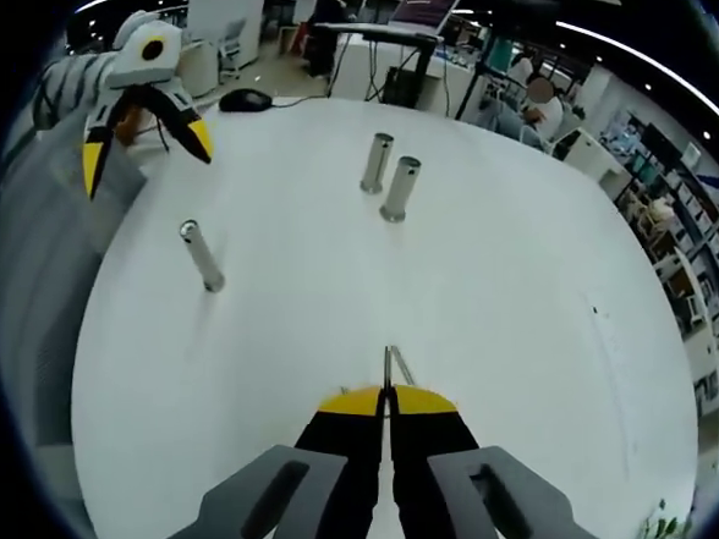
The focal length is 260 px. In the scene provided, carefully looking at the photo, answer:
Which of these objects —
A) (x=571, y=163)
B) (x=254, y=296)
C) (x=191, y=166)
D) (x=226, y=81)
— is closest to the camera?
(x=254, y=296)

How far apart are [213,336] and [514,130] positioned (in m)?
2.117

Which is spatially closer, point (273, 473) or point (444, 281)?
point (273, 473)

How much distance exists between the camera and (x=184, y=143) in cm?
18.4

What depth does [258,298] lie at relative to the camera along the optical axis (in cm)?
18.5

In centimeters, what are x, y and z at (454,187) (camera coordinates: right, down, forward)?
(12.4, -11.0, 31.6)

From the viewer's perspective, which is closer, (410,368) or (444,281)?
(410,368)

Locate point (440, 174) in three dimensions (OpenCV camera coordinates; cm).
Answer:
(11.1, -13.3, 33.0)

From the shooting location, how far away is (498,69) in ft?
3.623

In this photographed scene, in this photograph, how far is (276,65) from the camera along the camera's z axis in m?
3.037

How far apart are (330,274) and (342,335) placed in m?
0.052

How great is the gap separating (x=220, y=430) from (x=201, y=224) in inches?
7.20

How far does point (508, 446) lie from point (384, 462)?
3.91 inches

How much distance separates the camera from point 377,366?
0.560ft

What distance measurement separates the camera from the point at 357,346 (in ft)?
0.582

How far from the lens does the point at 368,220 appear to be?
0.823ft

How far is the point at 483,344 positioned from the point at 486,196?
22.4cm

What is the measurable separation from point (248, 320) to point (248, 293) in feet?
0.074

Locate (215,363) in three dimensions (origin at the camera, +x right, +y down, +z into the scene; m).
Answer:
(-0.100, 0.064, 0.151)

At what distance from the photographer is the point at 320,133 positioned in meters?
0.344

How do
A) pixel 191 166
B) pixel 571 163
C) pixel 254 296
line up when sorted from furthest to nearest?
pixel 571 163
pixel 191 166
pixel 254 296

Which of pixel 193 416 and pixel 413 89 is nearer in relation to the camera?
pixel 193 416

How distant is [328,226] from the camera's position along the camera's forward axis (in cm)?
23.8
